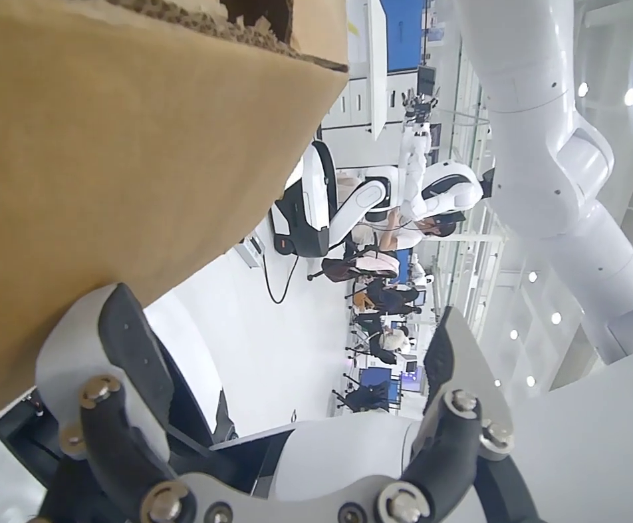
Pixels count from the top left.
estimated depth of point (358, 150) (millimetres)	3042
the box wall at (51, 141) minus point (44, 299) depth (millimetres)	-21
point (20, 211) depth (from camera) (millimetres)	58
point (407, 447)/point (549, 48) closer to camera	point (549, 48)
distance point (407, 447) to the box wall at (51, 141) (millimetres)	466
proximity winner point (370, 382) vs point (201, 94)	point (201, 94)
